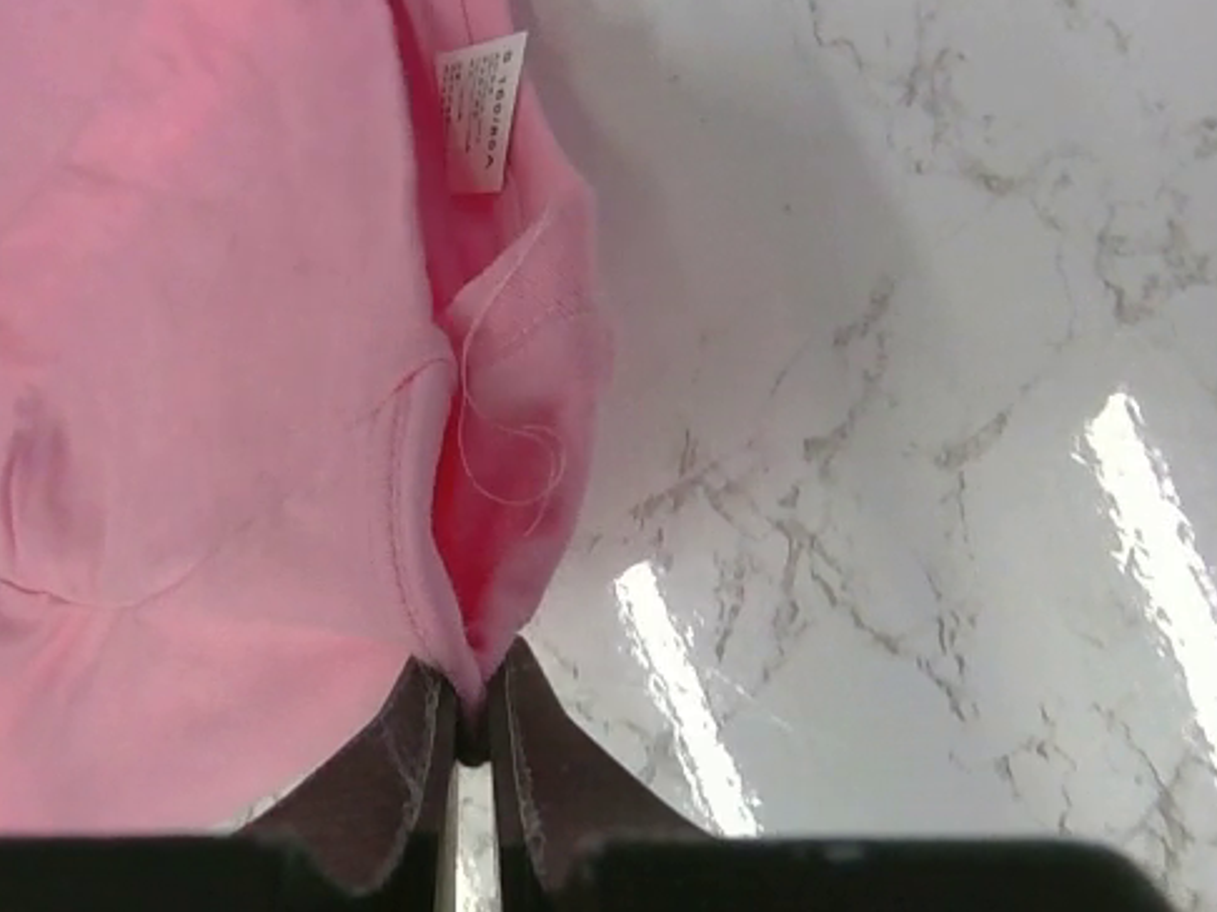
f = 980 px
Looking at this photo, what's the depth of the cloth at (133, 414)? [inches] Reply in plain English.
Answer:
Approximately 12 in.
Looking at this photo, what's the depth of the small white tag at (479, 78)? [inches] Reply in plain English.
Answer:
Approximately 9 in.
